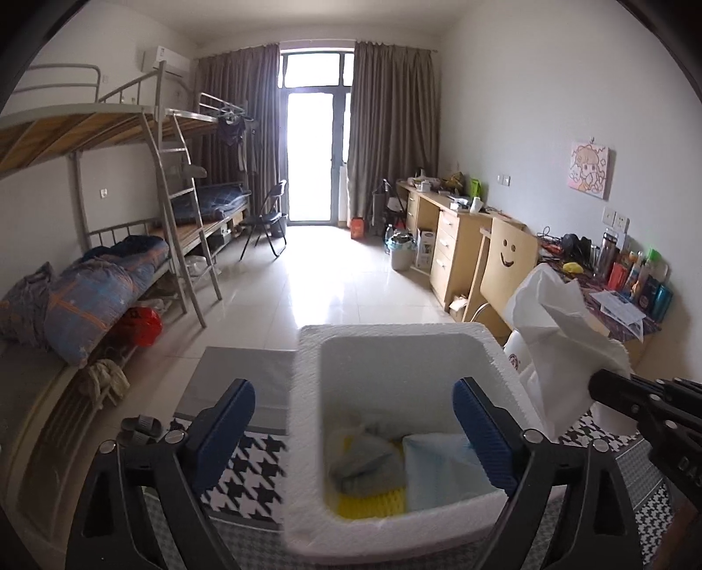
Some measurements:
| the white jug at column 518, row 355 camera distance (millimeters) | 266 |
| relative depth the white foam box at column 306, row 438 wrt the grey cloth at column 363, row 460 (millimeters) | -48 |
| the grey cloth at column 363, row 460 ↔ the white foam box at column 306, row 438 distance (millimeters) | 74 |
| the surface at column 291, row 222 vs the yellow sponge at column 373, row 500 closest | yellow sponge at column 373, row 500 |
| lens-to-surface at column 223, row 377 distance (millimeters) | 368 |
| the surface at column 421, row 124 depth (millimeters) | 2834 |
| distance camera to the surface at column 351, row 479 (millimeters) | 189 |
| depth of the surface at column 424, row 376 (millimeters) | 235 |
